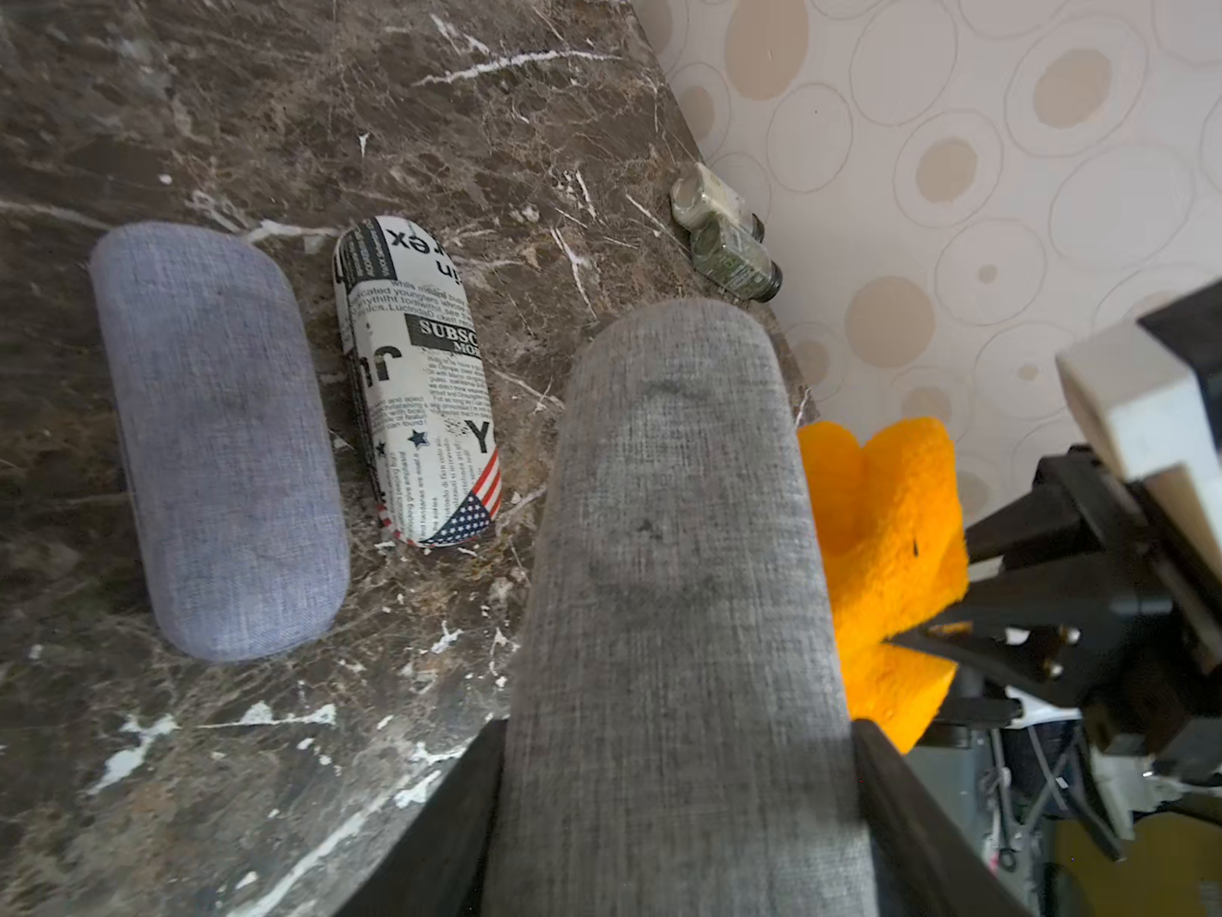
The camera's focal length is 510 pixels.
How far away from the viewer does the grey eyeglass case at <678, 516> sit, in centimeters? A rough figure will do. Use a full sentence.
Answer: The range from the camera to the grey eyeglass case at <678, 516> is 10 centimeters.
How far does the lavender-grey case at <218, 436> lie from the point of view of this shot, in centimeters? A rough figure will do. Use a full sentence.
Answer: The estimated depth of the lavender-grey case at <218, 436> from the camera is 19 centimeters.
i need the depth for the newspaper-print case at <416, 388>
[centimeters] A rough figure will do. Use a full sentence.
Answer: Along the camera's viewing axis, the newspaper-print case at <416, 388> is 24 centimeters out.
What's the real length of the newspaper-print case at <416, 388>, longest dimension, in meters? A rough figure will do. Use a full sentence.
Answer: Along its longest axis, the newspaper-print case at <416, 388> measures 0.16 meters.
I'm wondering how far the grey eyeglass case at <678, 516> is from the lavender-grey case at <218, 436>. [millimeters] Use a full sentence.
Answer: The Euclidean distance from the lavender-grey case at <218, 436> to the grey eyeglass case at <678, 516> measures 187 millimeters.
